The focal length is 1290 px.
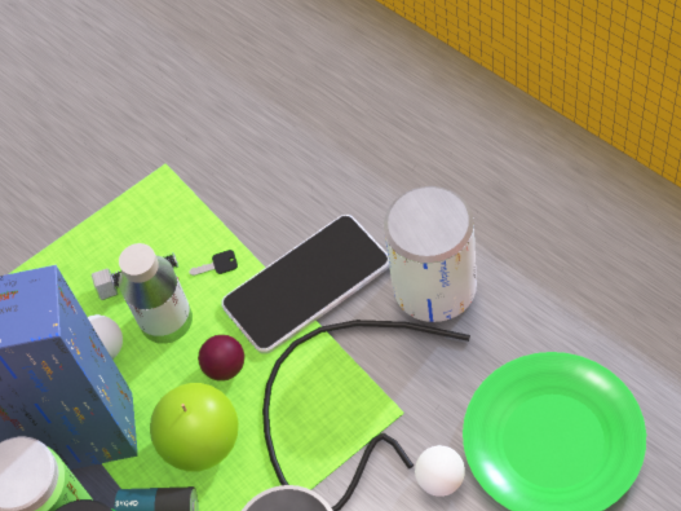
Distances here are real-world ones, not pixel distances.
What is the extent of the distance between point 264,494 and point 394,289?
0.24 meters

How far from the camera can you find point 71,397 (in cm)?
98.3

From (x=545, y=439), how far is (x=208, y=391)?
10.96 inches

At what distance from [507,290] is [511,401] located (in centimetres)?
11.1

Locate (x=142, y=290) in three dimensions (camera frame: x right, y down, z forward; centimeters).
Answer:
(-16.3, 2.9, 107.4)

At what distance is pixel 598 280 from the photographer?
1.13 m

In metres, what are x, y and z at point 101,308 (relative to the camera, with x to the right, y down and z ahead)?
(-0.215, 0.048, 1.169)

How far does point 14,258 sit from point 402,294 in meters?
0.37

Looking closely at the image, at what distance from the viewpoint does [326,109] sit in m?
1.26

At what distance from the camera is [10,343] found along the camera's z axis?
2.969ft

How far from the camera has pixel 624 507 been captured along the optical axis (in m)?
1.02

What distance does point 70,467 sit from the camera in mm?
1087

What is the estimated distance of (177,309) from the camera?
43.82 inches

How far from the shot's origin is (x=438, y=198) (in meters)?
1.06

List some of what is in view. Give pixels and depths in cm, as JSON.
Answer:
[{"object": "key", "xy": [217, 264], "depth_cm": 117.6}, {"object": "bottle", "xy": [154, 294], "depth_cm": 107.8}, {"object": "phone", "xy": [305, 283], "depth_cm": 114.9}, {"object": "battery", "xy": [158, 507], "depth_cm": 103.0}]
